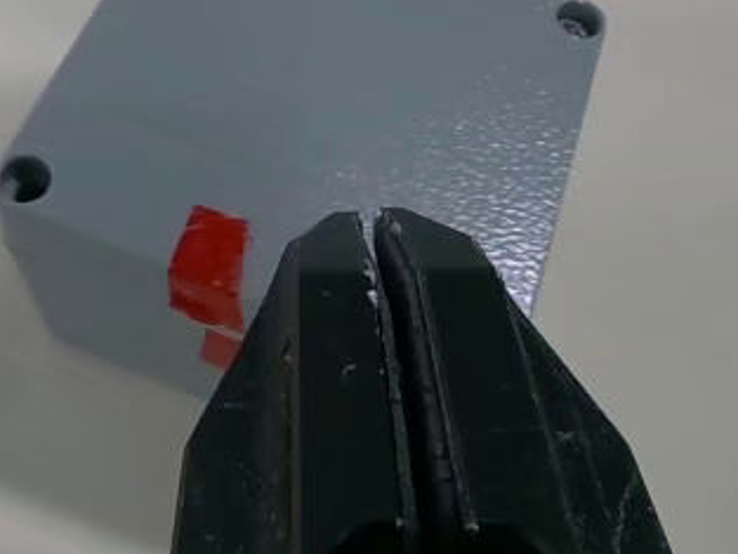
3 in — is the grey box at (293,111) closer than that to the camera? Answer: No.
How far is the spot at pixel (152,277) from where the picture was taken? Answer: Approx. 4.9 in.
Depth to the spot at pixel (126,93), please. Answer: Approx. 5.1 in.
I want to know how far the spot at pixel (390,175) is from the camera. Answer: Approx. 5.0 in.
